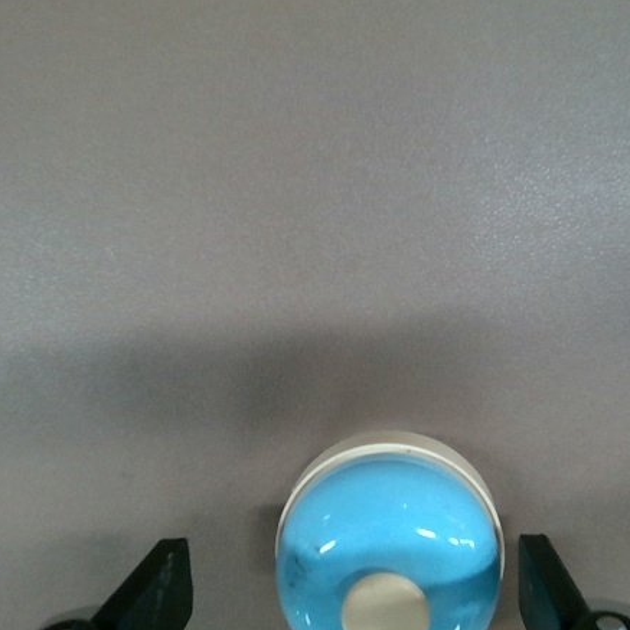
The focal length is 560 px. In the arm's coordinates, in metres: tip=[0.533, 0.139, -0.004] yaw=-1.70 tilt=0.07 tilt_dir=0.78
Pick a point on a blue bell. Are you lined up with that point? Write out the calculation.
Blue bell: pixel (388, 562)
Going straight down, the gripper lands at: (354, 547)
Offset right in the picture ≈ 0.012 m
Offset up in the picture ≈ 0.011 m (as if seen from straight overhead; perspective puts the point's pixel below the landing spot)
Picture right, in the arm's axes = (cos(yaw), sin(yaw)) = (cos(-1.70), sin(-1.70)) = (-0.129, -0.992)
Picture up, in the arm's axes = (-sin(yaw), cos(yaw)) = (0.992, -0.129)
Move = offset right × picture right + offset up × picture up = 0.012 × (-0.129, -0.992) + 0.011 × (0.992, -0.129) = (0.009, -0.013) m
Target = tip + move = (0.533, 0.139) + (0.009, -0.013) = (0.542, 0.126) m
Length of the move = √(0.009² + (-0.013)²) = 0.016 m
Lined up (within 0.02 m)? 0.016 < 0.02, so yes
